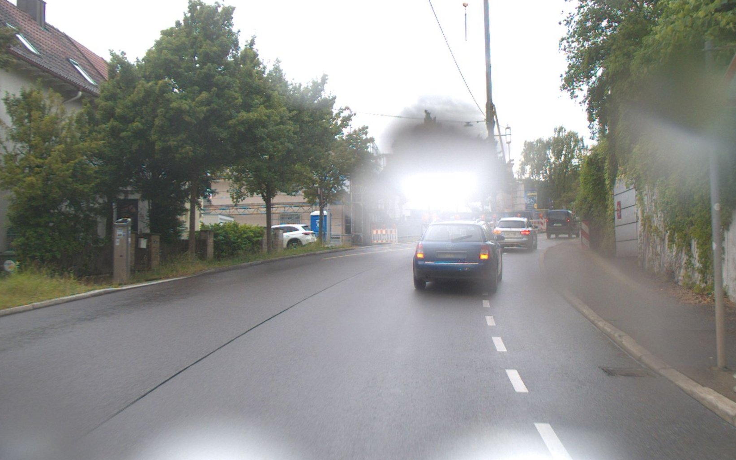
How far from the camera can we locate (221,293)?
14940 mm

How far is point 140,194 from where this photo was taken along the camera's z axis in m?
22.9

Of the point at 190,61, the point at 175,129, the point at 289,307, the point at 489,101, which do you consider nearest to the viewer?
the point at 289,307

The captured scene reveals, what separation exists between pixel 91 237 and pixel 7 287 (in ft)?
32.1

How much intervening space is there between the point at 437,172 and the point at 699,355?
42.1 m

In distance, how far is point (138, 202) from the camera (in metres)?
28.0

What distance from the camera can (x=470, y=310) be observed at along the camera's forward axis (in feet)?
40.0

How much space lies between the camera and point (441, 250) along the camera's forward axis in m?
14.0

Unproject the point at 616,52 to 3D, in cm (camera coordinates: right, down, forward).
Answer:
(641, -437, 1863)

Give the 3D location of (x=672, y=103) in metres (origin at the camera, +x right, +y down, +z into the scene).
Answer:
(4.65, -1.85, 11.06)

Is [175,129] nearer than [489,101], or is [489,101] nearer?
[175,129]

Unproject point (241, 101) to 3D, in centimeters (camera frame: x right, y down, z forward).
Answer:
(-354, -343, 2017)

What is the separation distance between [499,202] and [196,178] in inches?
1849

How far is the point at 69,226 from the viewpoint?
827 inches

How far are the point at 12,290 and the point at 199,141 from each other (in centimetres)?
837

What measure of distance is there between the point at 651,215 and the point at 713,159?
21.9ft

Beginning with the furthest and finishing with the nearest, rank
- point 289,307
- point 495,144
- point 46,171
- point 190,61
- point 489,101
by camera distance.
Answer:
1. point 489,101
2. point 495,144
3. point 190,61
4. point 46,171
5. point 289,307

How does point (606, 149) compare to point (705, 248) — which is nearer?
point (705, 248)

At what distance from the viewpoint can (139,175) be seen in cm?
2377

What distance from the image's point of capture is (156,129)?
1964cm

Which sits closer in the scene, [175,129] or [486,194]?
[175,129]

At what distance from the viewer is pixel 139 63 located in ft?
73.1

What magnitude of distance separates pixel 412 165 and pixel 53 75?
32320mm
